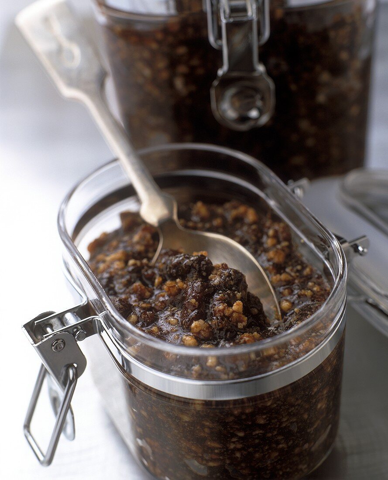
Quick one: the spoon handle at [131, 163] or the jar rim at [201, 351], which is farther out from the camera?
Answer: The spoon handle
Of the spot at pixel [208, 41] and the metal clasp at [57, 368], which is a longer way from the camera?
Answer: The spot at pixel [208, 41]
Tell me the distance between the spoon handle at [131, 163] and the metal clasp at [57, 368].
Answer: 10.3 cm
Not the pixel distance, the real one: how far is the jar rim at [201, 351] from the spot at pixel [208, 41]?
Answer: 16.5 cm
